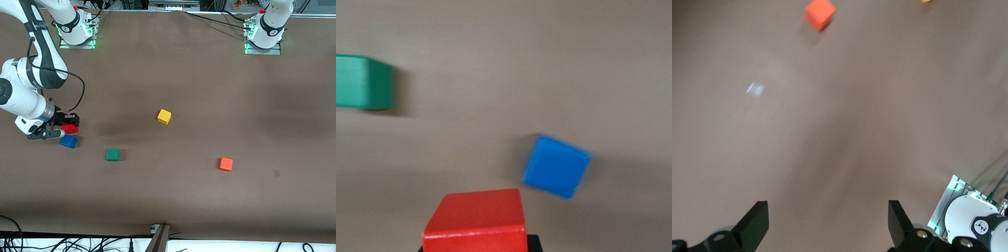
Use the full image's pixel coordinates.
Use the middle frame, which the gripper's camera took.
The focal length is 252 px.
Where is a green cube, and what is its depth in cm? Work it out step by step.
Position in the image: (355, 80)
Endpoints: (353, 108), (356, 55)
Span in the image = √((356 - 353)² + (108 - 55)²) = 53 px
True span ≈ 4.9 cm
Distance = focal length · true span / span in the image = 252 · 4.9 / 53 = 23.3 cm
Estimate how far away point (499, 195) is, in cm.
16.0
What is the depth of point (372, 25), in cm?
27.6
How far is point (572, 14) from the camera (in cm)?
25.9
